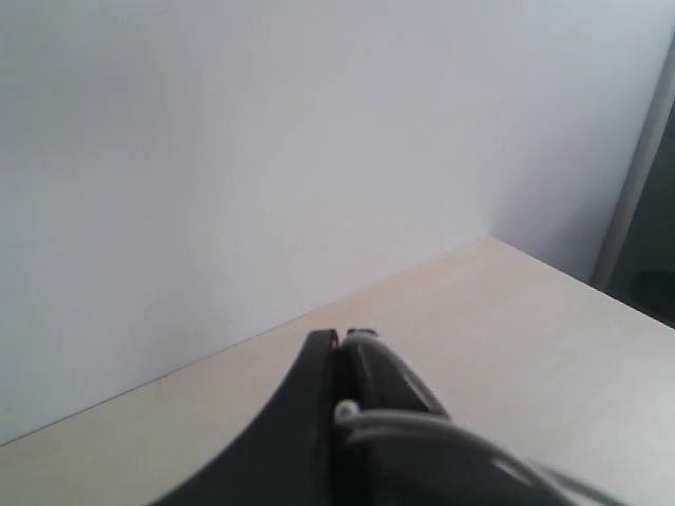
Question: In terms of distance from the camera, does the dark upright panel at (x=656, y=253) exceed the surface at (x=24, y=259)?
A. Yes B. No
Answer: A. Yes

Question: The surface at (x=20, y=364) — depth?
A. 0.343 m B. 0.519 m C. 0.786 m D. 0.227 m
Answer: B. 0.519 m

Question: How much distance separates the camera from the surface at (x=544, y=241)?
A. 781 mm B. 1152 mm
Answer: B. 1152 mm

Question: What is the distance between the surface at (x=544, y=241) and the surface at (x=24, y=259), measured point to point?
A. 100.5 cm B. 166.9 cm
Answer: A. 100.5 cm

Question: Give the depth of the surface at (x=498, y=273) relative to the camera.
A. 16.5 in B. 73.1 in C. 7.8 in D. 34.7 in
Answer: D. 34.7 in

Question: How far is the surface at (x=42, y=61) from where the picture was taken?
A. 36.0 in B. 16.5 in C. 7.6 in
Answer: B. 16.5 in

